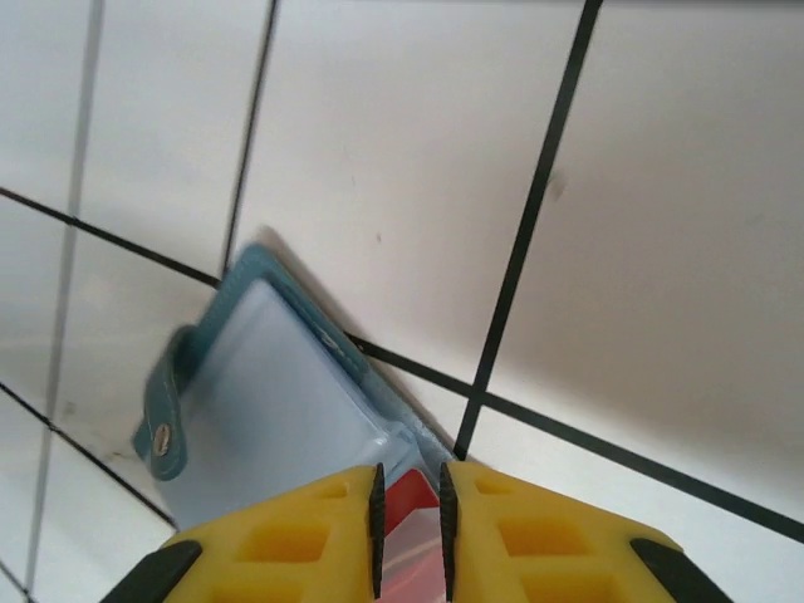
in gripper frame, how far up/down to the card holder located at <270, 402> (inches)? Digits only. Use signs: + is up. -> -1.2
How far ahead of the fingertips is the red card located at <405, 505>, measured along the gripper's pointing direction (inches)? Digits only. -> 1.1
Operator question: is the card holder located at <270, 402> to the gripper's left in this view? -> yep
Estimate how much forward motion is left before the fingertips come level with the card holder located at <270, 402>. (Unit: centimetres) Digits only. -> 6.5
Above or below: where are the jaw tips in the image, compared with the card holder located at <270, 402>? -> below
